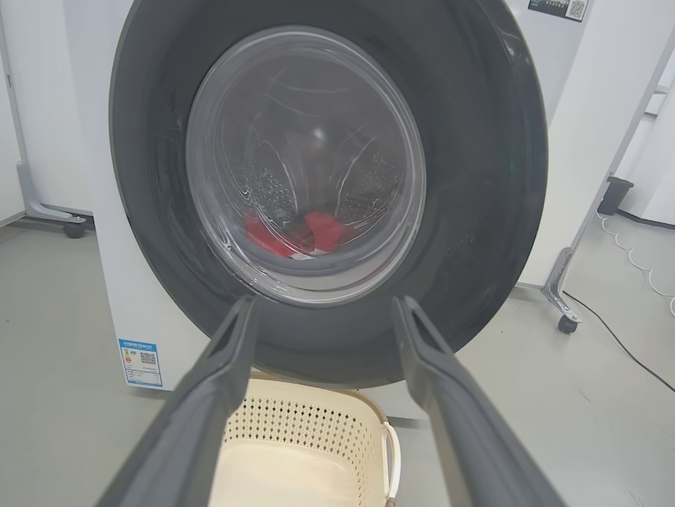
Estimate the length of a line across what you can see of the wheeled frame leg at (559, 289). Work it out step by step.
Real span ≈ 23.7 cm
Edge pixels: (556, 260), (564, 332)
Span in the image = √((564 - 556)² + (332 - 260)²) = 72 px
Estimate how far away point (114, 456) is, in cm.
49.2
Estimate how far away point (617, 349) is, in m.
1.02
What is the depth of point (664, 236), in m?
2.37
